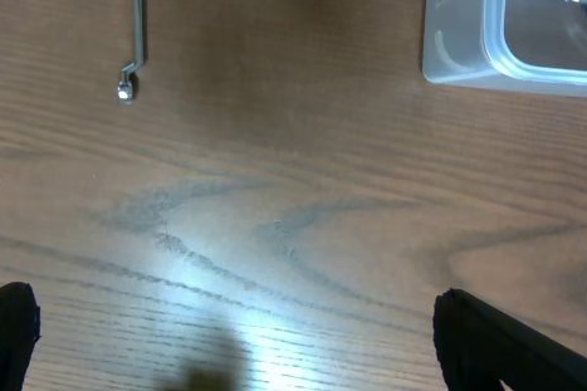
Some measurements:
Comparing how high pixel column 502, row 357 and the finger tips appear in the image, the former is lower.
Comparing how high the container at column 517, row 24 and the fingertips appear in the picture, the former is higher.
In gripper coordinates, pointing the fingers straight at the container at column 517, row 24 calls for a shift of 18.6 cm to the right and 3.8 cm up.
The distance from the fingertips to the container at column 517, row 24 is 28.4 cm.
